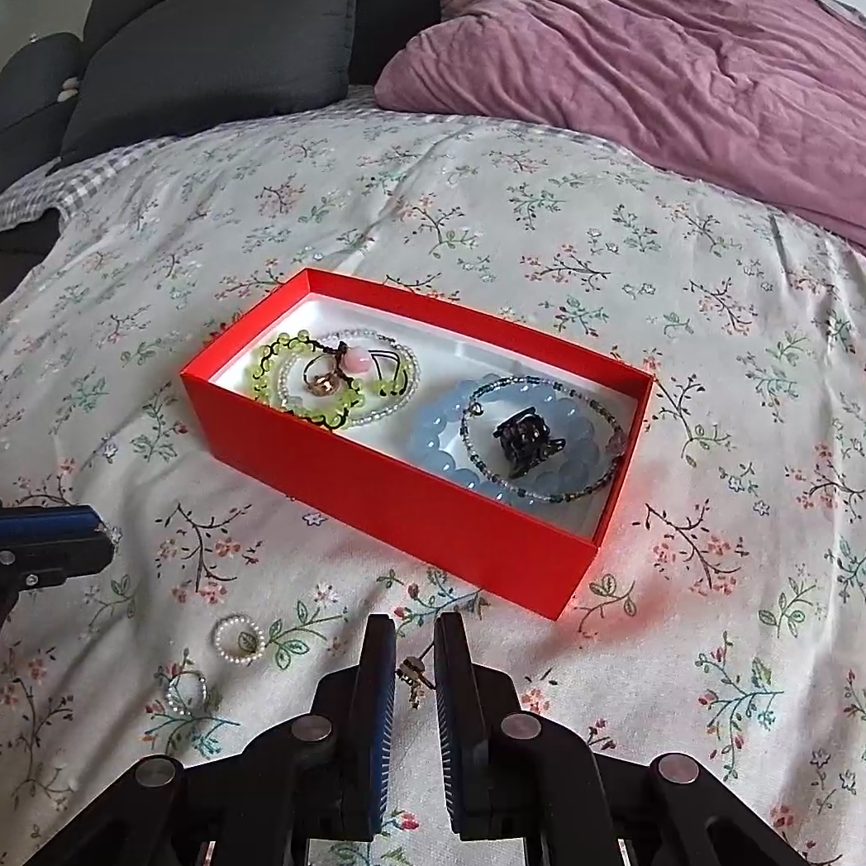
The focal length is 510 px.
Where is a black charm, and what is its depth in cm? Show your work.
Position in the image: (526, 438)
Opposite edges: (510, 418), (540, 464)
Size in the image = √((540 - 510)² + (464 - 418)²) = 55 px
Actual size ≈ 2.0 cm
Distance = focal length × actual size / size in the image = 510 × 2.0 / 55 = 18.5 cm
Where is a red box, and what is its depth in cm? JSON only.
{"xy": [503, 550], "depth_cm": 17.0}
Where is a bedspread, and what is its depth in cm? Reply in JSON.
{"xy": [825, 598], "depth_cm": 17.9}
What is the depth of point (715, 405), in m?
0.247
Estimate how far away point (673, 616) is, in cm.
18.1
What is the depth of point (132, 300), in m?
0.330
